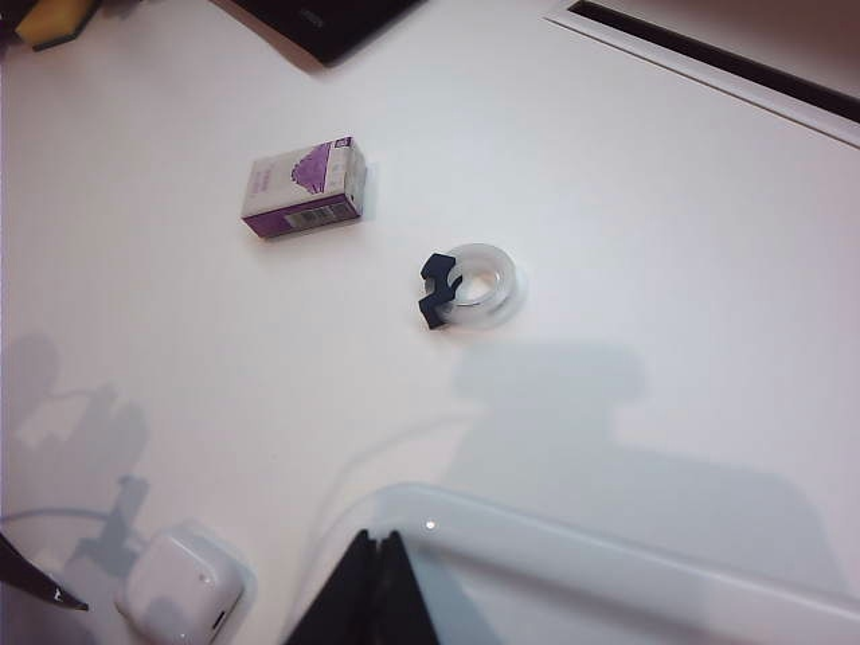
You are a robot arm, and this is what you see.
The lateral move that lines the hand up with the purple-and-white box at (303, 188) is 3.3 in to the left.
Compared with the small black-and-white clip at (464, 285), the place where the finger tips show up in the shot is lower.
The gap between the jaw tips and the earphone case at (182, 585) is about 8.5 in.
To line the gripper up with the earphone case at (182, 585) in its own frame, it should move 4.2 in to the left and 6.2 in down.
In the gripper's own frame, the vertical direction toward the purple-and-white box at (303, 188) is down.
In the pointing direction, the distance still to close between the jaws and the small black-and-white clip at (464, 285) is 9.1 in.
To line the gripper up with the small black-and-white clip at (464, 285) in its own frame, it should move 0.7 in to the right and 3.0 in down.
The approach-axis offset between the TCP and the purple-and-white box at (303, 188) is 12.4 in.
